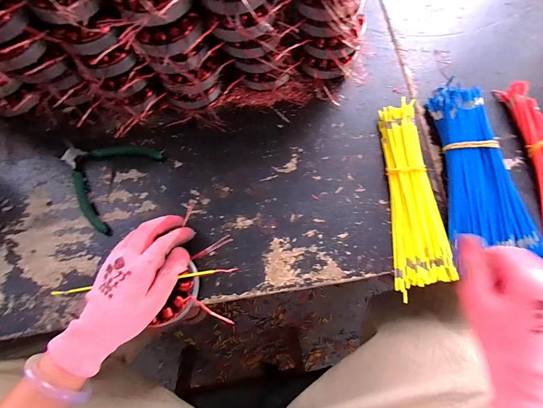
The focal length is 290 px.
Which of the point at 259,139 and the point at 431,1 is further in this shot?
the point at 431,1

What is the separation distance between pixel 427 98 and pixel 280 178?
0.240 metres

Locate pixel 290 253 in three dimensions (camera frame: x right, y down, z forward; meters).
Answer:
(0.024, 0.064, 0.379)

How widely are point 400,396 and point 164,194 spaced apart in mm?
407

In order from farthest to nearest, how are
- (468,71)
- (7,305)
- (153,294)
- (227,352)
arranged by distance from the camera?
1. (227,352)
2. (468,71)
3. (7,305)
4. (153,294)

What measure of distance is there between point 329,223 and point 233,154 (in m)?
0.167

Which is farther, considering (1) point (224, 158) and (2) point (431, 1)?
(2) point (431, 1)

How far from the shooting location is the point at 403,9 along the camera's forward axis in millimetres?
475

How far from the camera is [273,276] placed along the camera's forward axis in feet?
1.219

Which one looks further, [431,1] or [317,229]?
[431,1]

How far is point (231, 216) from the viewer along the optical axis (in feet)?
1.310

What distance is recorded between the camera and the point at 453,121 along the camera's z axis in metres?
0.385

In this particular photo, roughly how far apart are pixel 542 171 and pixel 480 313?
0.805 feet

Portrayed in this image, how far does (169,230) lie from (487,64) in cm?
51.5

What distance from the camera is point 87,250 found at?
390 mm

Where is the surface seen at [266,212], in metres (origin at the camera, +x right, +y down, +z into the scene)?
(-0.007, 0.011, 0.397)

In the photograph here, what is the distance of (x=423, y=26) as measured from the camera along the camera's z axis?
0.463 meters

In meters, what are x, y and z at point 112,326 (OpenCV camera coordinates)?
(-0.158, 0.122, 0.293)

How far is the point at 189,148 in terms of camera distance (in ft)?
1.402

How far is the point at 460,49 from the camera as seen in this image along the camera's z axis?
1.468 ft

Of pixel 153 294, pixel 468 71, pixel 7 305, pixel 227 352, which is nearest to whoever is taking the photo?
pixel 153 294

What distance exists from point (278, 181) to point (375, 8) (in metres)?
0.328

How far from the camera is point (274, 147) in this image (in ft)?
1.390
